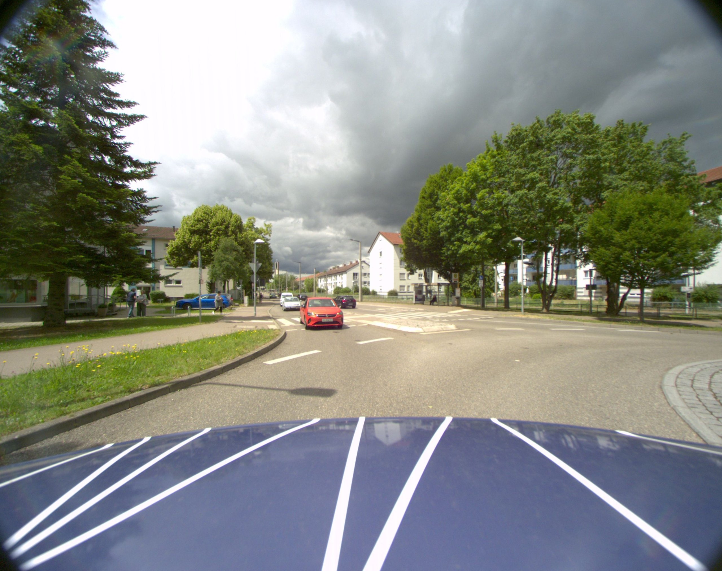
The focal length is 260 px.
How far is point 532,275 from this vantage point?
167 ft

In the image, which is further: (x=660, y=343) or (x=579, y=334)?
(x=579, y=334)

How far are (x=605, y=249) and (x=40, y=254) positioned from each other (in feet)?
85.0

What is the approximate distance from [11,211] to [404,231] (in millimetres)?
24433

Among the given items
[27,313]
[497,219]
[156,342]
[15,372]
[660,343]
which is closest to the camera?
[15,372]

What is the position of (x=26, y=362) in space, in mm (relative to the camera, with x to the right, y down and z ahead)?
(-7566, 1748, 5858)

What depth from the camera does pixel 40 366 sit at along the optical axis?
5.67m

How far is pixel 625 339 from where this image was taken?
32.1 feet

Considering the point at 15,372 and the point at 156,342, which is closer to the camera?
the point at 15,372

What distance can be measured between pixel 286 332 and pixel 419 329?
18.7ft

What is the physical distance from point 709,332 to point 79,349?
23144mm

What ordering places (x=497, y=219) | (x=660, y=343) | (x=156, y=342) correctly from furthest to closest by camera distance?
(x=497, y=219), (x=660, y=343), (x=156, y=342)

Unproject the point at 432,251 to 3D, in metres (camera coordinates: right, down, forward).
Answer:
(7.34, -3.41, 26.25)

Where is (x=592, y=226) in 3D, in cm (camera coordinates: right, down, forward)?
(1248, -317, 1381)

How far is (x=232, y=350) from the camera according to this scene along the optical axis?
683cm

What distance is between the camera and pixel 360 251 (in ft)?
128

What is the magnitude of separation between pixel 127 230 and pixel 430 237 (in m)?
21.2

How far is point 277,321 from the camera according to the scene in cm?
1584

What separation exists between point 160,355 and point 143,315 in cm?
1321

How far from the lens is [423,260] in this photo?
28.4m

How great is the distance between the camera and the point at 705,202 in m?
16.4

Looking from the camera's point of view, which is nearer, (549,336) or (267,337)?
(267,337)

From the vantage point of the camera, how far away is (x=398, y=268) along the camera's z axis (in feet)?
182
